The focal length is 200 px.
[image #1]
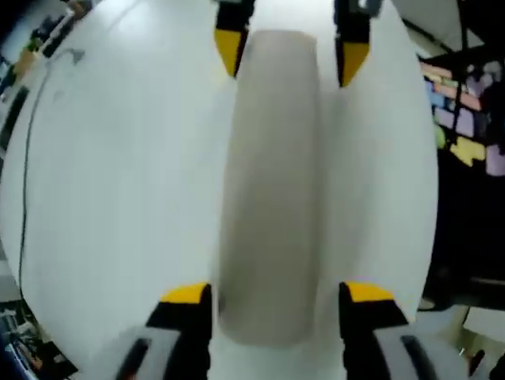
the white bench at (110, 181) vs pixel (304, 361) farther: The white bench at (110, 181)
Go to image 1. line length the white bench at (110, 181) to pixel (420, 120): 29 centimeters
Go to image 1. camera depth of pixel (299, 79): 12 centimeters
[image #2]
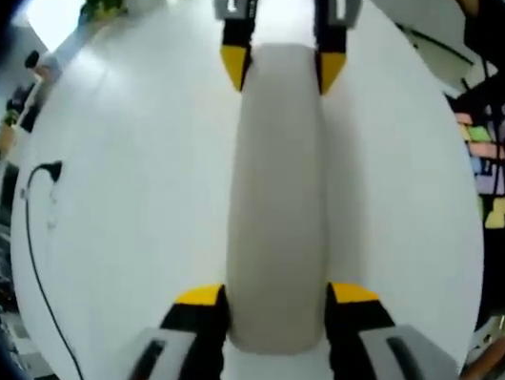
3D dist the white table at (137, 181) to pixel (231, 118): 11 centimeters
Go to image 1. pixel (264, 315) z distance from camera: 10 centimeters
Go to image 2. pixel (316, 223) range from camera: 10 centimeters
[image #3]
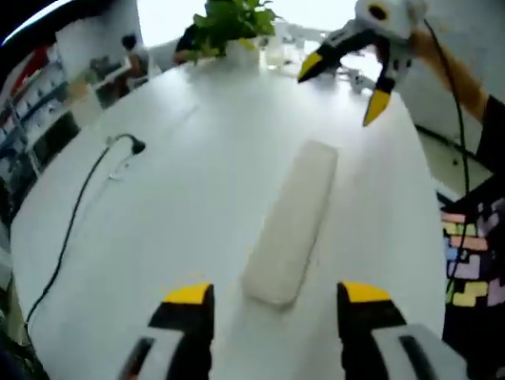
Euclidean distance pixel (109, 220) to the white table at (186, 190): 15 centimeters
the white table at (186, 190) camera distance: 29 centimeters
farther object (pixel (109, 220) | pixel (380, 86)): Pixel (109, 220)
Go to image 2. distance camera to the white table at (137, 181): 17 centimeters
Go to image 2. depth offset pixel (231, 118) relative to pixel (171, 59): -5 centimeters
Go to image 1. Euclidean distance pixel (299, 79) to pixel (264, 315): 15 centimeters
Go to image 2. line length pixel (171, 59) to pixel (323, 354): 37 centimeters
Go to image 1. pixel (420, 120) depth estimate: 13 centimeters
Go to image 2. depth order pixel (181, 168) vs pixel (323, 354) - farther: Pixel (181, 168)
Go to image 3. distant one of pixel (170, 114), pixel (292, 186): Pixel (170, 114)
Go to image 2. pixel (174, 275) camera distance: 14 centimeters
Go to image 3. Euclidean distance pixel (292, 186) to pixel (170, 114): 42 centimeters
